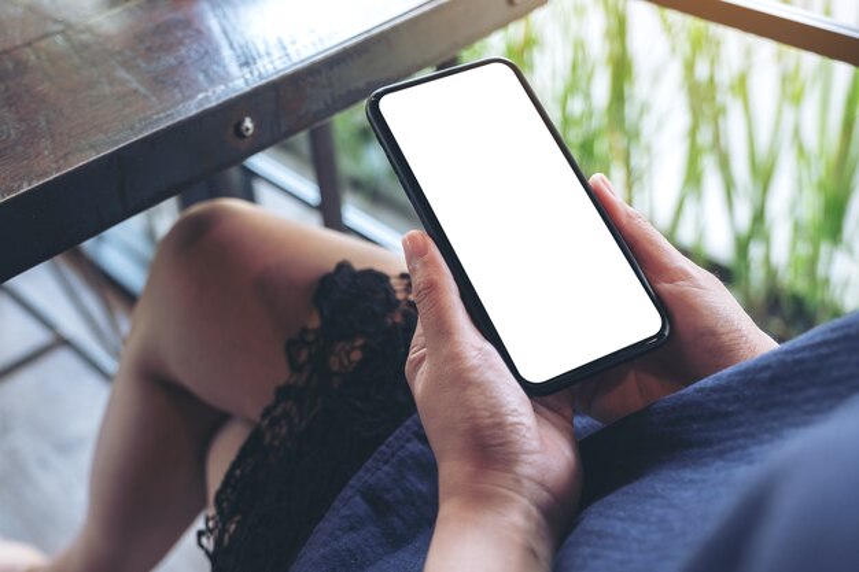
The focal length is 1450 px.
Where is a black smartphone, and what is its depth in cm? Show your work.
Pixel: (518, 222)
Endpoints: (421, 77), (608, 365)
Size in pixels = sqrt((608 - 421)^2 + (365 - 77)^2) = 343 px
True size ≈ 15.0 cm
Distance = focal length * true size / size in pixels = 1450 * 15.0 / 343 = 63.4 cm
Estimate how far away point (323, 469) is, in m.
0.659
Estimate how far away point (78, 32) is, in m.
0.708
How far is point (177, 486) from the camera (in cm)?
78.1
